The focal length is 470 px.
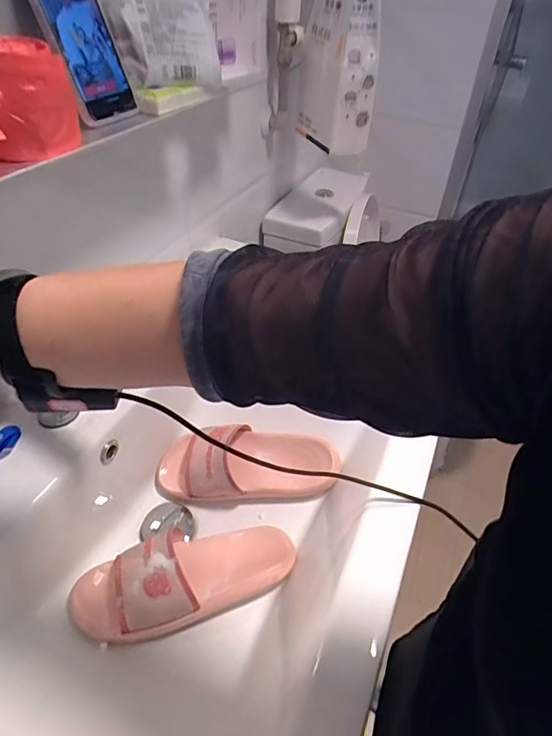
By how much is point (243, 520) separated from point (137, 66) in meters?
0.60

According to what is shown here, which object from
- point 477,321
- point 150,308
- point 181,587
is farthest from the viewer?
point 181,587

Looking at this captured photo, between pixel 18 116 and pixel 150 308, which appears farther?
pixel 18 116

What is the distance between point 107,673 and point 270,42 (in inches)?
40.56

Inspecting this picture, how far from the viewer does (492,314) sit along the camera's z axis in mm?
182

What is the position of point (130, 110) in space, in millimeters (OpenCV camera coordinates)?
(-166, -294, 526)

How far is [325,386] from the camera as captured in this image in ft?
0.82

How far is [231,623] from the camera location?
0.58 metres

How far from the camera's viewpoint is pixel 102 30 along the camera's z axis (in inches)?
19.35

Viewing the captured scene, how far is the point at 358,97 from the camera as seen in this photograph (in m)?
0.86

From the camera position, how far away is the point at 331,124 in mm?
922

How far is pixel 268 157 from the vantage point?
1.05 m

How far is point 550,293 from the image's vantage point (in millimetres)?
166

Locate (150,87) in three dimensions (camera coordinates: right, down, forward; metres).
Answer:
(-0.147, -0.330, 0.539)

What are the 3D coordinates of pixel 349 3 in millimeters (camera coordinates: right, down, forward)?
(132, -649, 789)

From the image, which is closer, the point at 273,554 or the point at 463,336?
the point at 463,336

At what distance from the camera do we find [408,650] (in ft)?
1.48

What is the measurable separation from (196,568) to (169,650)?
0.288 ft

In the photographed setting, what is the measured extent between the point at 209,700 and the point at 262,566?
5.52 inches

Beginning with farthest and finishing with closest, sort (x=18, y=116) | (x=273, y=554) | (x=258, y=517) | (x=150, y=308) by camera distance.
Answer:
1. (x=258, y=517)
2. (x=273, y=554)
3. (x=18, y=116)
4. (x=150, y=308)

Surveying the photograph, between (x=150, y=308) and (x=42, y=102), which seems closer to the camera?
(x=150, y=308)

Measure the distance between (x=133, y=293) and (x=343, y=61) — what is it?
2.502ft

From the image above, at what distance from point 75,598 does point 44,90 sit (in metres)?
0.53
